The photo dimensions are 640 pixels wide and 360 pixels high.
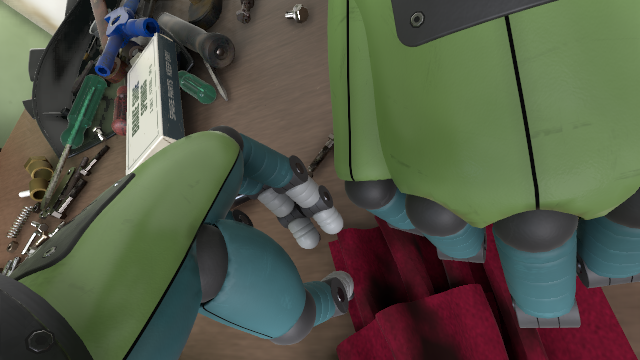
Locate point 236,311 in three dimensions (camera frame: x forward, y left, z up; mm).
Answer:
(99, 24, -38)

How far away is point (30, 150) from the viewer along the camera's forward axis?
565mm

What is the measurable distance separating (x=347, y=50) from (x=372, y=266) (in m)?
0.142

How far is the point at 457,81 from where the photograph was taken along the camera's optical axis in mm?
70

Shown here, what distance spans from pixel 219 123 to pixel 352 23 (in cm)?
28.1

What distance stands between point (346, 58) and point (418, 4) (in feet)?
0.075

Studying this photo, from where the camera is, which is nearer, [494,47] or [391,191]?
[494,47]

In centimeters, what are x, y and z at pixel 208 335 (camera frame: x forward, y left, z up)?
(24.6, 8.0, -11.1)

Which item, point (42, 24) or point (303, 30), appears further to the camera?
point (42, 24)

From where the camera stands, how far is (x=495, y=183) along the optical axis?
0.233ft

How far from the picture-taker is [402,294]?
0.634ft

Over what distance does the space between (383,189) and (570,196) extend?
41 mm

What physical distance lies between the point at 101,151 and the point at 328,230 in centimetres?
36.8

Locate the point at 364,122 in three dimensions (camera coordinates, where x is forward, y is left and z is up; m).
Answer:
(0.089, -0.012, 0.015)

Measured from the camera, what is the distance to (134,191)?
0.309 feet

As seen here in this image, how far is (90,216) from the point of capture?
0.282ft

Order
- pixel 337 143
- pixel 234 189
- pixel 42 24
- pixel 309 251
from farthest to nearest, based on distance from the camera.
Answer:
pixel 42 24 → pixel 309 251 → pixel 234 189 → pixel 337 143

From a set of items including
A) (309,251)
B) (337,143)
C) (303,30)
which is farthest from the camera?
(303,30)

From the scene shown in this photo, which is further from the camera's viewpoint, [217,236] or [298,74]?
[298,74]

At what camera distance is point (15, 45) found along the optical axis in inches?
31.03

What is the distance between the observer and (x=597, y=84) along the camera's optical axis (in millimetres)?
62

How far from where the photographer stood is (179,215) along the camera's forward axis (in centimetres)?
9.1

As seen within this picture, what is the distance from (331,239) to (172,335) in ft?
0.525
